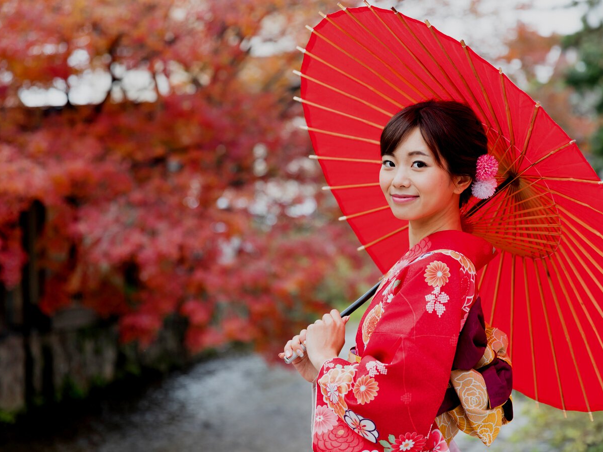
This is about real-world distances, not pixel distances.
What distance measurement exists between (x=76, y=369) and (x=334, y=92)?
7500 mm

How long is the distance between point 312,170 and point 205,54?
1767 mm

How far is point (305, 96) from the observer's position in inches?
86.9

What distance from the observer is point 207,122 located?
6.01 m

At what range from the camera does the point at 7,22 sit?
16.3ft

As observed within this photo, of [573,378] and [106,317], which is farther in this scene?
[106,317]

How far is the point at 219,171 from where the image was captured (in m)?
6.28

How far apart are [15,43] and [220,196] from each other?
7.20ft

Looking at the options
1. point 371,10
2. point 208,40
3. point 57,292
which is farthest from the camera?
point 57,292

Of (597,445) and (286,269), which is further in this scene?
(286,269)

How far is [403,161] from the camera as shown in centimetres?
159

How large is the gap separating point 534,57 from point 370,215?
658cm

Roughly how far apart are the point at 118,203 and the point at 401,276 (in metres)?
4.84

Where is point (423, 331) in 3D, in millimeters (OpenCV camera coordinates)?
(273, 237, 1414)

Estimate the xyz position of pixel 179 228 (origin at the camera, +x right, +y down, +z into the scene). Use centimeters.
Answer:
(-107, 2, 560)

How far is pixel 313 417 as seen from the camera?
1.65m

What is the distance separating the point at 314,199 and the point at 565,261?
16.1ft

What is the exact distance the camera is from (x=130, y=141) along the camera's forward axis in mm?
6178

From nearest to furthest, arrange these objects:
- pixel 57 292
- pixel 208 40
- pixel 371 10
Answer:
pixel 371 10, pixel 208 40, pixel 57 292

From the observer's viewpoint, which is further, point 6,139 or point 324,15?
point 6,139

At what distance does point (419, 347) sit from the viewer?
141cm

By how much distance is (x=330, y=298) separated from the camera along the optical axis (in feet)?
44.5

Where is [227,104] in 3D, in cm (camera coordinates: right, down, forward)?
(-73, -119, 620)
